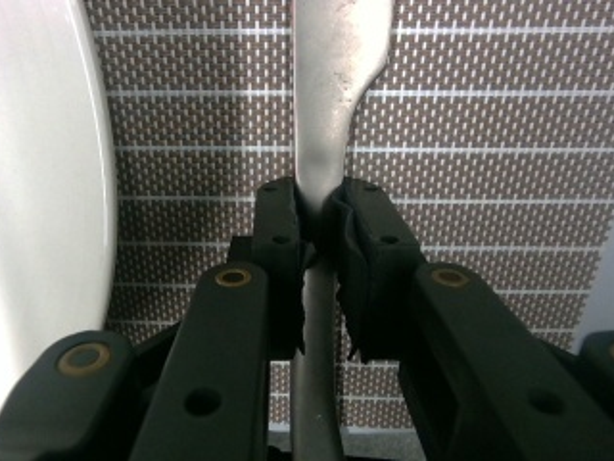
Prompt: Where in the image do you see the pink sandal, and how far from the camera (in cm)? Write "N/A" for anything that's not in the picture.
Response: N/A

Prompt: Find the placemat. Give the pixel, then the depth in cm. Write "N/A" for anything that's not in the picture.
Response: [495, 145], 10.9 cm

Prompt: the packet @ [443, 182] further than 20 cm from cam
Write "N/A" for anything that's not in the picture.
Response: N/A

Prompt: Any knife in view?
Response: yes

